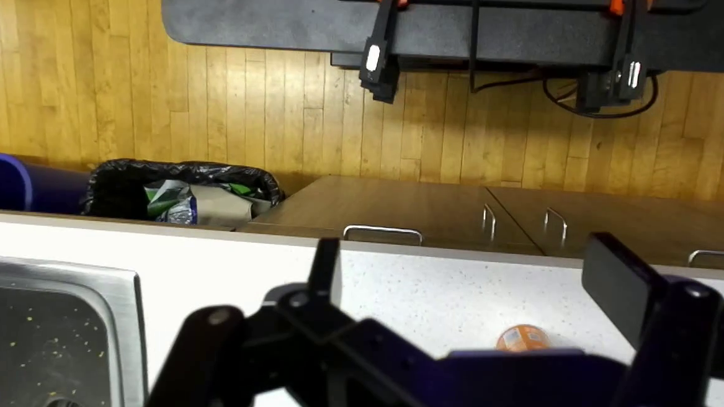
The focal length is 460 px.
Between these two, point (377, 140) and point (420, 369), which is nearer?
point (420, 369)

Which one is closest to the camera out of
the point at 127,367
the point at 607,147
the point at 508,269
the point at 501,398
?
the point at 501,398

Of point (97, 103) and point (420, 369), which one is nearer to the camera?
point (420, 369)

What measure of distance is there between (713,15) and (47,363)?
0.767m

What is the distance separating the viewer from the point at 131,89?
1.398m

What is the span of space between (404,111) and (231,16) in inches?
36.90

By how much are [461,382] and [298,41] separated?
379 millimetres

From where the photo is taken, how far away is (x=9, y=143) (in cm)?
149.1

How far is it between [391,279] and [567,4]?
0.300 meters

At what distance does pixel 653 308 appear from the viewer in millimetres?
119

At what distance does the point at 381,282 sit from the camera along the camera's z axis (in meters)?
0.477

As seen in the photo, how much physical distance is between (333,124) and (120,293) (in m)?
0.905

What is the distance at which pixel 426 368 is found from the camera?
84 mm

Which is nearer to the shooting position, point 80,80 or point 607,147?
point 607,147

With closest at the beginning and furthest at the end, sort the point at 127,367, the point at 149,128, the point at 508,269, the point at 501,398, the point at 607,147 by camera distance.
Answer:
the point at 501,398 → the point at 508,269 → the point at 127,367 → the point at 607,147 → the point at 149,128

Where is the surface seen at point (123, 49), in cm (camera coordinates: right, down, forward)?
(-70.6, -45.7, 137.7)

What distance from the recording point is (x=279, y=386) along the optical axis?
0.119 meters

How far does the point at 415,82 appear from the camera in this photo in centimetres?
129.1

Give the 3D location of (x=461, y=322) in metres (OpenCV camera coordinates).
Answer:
(0.105, 0.125, 0.473)

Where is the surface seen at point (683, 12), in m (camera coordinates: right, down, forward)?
(0.266, -0.159, 0.371)

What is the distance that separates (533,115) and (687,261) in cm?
78.6

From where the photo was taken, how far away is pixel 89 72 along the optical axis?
1406 mm

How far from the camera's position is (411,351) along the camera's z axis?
3.53 inches
